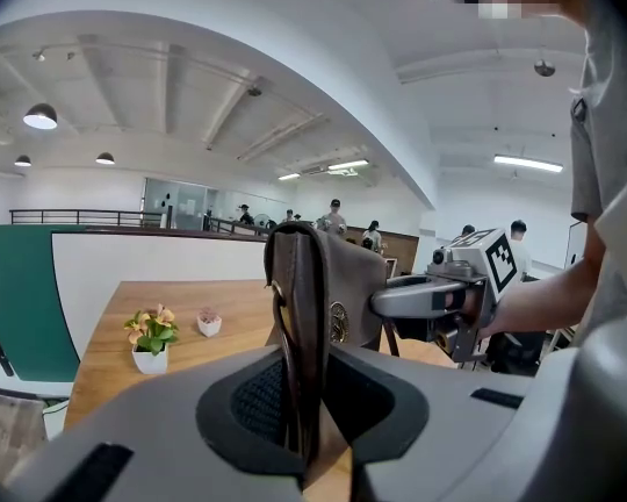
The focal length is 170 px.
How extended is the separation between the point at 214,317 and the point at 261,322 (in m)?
0.179

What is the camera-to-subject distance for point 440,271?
19.8 centimetres

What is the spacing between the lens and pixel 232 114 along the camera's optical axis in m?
3.312

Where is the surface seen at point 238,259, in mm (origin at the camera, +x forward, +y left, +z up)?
(942, 423, -49)

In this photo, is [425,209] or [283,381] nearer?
[283,381]

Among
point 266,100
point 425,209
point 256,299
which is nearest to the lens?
point 256,299

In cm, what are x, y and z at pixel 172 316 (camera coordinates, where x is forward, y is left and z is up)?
(28.4, 28.6, -13.4)

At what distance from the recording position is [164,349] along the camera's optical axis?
0.824 feet

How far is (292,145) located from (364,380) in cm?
543.9

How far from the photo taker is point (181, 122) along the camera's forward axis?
3.494m

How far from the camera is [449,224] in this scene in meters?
3.547

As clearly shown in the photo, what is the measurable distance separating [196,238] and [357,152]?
4.501 m

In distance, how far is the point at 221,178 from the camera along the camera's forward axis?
17.261 feet

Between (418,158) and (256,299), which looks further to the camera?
(418,158)

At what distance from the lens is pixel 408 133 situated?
223.7 centimetres

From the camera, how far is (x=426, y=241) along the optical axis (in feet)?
12.793

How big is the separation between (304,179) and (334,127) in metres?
2.477

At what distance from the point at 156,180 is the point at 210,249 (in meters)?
6.014

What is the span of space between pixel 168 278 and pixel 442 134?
4.534m

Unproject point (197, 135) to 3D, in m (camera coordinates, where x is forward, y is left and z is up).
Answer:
(4.251, 3.538, 3.624)

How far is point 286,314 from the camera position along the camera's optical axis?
9.6cm

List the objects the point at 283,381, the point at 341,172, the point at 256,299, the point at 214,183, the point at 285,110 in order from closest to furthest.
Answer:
1. the point at 283,381
2. the point at 256,299
3. the point at 285,110
4. the point at 341,172
5. the point at 214,183

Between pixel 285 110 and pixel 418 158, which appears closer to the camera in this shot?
pixel 418 158
